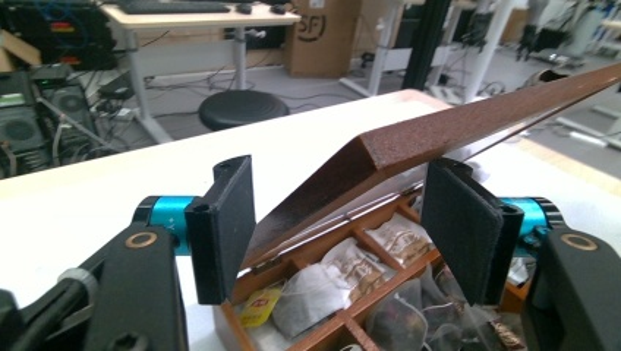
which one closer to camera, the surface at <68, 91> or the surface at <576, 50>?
The surface at <68, 91>, I think.
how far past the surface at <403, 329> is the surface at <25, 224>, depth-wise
It's 3.8 inches farther away.
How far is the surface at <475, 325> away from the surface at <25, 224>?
I'd say 15.9 inches.
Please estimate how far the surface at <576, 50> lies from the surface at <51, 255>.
It comes to 176.3 inches.
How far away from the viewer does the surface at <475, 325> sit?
Around 8.5 inches.
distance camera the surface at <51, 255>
Its depth is about 11.1 inches.
